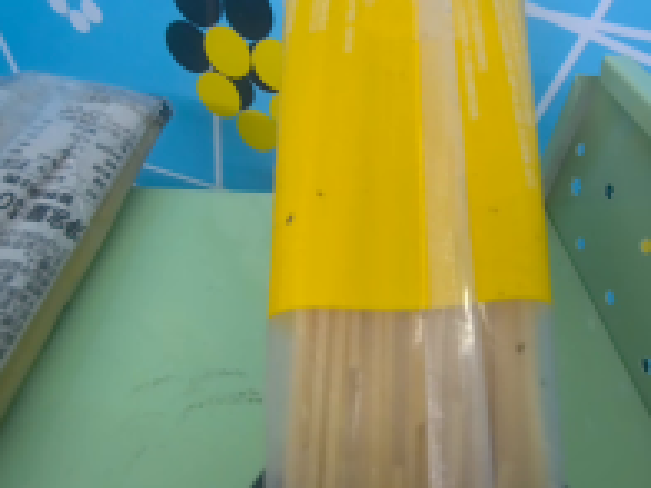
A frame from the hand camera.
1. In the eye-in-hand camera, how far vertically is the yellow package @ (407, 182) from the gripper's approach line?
Viewed through the wrist-mounted camera, the yellow package @ (407, 182) is displaced vertically from the gripper's boresight by 5.7 centimeters up.
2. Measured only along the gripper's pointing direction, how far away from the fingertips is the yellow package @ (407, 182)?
Counting only the direction the gripper points, the yellow package @ (407, 182) is ahead of the jaw tips by 1.6 centimeters.
